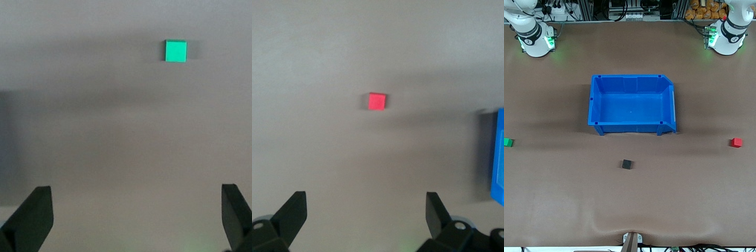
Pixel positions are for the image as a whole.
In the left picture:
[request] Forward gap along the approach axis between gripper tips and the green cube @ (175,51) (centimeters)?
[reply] approx. 35.3 centimeters
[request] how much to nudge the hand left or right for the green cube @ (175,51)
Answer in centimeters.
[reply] 4.8 centimeters right
